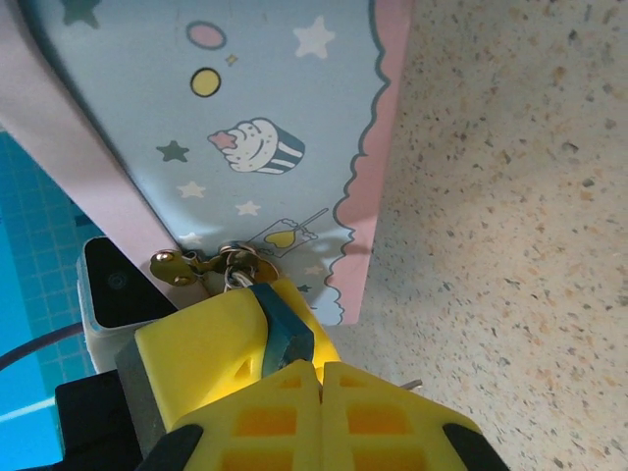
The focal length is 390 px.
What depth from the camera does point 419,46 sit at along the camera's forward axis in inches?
5.83

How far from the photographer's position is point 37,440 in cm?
62.6

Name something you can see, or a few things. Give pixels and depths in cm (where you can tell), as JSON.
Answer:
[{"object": "pale-blue cartoon tin box", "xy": [245, 88]}, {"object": "tiny bluish metal padlock", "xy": [280, 332], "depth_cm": 9.7}]

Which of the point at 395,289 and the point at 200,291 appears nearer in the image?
the point at 200,291

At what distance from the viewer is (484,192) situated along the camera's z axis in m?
0.136

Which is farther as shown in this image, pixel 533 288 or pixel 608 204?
pixel 533 288

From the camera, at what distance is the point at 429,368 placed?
8.13 inches

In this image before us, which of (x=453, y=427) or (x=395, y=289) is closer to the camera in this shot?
(x=453, y=427)

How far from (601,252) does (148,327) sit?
0.410 feet

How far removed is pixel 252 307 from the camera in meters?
0.102

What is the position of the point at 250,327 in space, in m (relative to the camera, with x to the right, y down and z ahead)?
(-0.017, 0.023, 0.099)

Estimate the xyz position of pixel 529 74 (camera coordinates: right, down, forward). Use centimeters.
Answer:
(6.0, -4.7, 10.7)

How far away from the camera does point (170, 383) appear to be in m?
0.098

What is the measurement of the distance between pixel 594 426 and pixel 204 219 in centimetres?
13.1

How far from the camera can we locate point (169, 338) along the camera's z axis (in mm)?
104

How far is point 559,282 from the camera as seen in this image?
115 mm

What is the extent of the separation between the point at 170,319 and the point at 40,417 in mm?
724

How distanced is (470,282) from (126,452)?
0.144 meters
